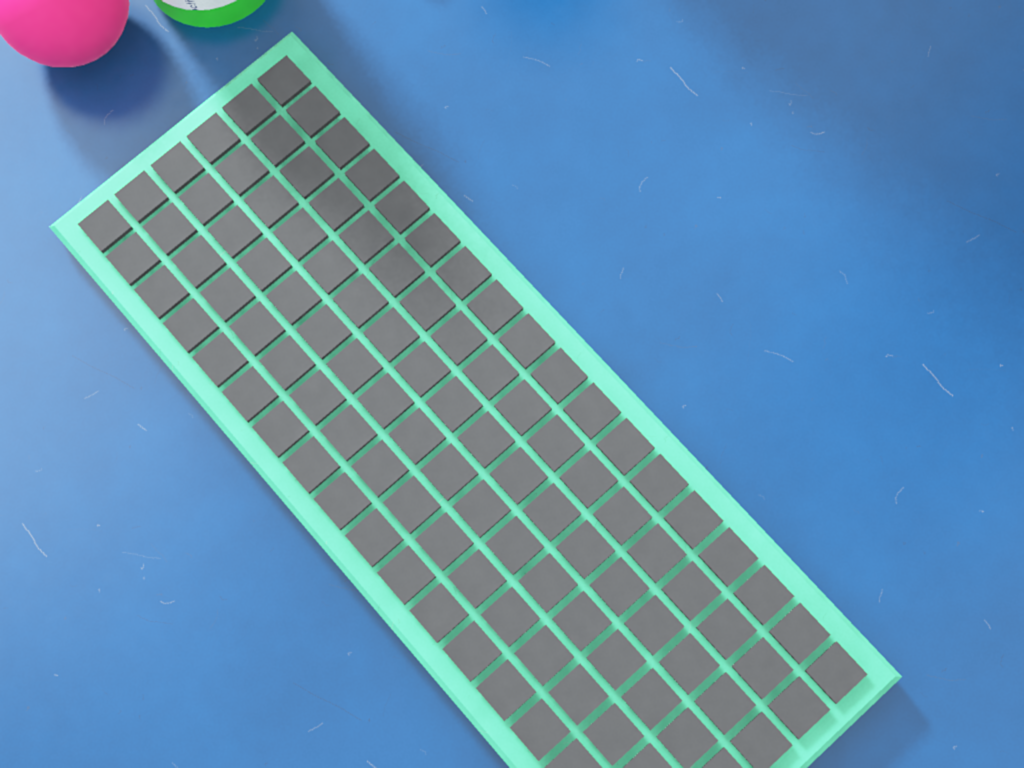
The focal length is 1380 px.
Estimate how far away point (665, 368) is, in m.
0.554
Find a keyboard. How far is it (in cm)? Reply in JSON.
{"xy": [463, 444], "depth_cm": 53.3}
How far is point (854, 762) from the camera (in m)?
0.514
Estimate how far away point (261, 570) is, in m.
0.541
